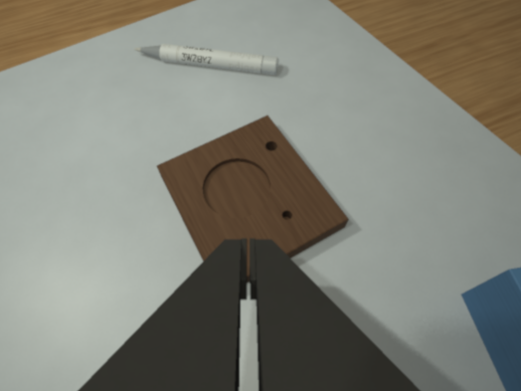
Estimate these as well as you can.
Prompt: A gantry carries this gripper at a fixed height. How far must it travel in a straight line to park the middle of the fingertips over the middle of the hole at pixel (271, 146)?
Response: 0.07 m

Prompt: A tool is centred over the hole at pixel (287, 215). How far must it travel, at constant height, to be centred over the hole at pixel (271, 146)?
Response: 0.05 m

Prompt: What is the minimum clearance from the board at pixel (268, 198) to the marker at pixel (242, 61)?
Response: 0.04 m

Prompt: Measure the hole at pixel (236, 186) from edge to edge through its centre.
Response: 0.04 m

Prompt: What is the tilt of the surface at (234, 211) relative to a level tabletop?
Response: 0 deg

